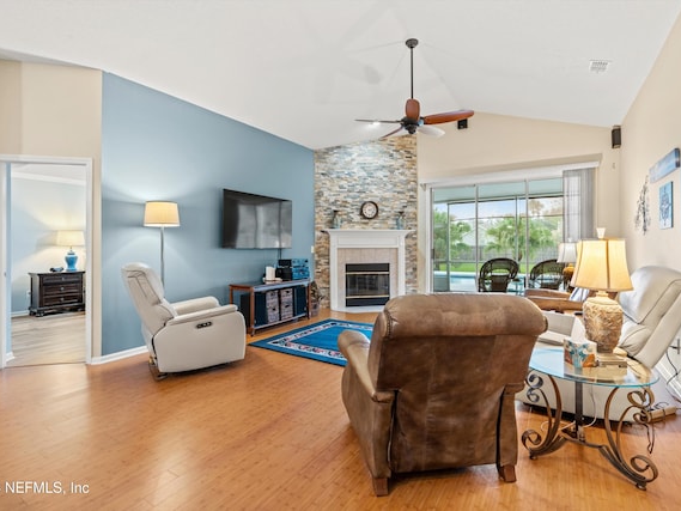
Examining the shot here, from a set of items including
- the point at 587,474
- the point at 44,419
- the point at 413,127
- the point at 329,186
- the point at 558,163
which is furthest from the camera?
the point at 329,186

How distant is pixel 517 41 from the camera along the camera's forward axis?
363cm

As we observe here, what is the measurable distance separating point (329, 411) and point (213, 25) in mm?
3459

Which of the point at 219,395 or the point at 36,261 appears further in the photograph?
the point at 36,261

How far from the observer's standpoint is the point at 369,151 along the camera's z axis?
7.17 meters

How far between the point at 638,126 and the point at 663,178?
1325 mm

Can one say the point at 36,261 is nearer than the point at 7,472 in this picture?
No

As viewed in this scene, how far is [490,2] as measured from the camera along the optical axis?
3082 millimetres

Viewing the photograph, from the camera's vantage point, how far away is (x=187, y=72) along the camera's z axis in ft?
13.1

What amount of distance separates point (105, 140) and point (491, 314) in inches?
161

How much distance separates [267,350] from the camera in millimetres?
4272

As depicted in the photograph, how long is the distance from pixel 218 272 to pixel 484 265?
14.6ft

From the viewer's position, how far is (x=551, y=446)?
2.05 metres

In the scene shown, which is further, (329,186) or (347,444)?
(329,186)

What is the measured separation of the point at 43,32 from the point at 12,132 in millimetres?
1070

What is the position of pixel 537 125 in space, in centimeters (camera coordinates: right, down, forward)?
(323, -213, 600)

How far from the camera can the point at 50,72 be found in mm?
3640

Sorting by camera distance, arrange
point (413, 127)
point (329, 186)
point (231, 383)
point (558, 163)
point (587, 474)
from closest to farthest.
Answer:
1. point (587, 474)
2. point (231, 383)
3. point (413, 127)
4. point (558, 163)
5. point (329, 186)

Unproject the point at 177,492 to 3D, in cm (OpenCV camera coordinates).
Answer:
(-80, 116, 180)

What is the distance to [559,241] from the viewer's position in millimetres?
6413

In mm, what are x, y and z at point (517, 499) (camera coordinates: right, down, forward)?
(835, 1151, 1731)

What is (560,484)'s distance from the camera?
6.05ft

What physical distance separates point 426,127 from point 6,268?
15.3 ft
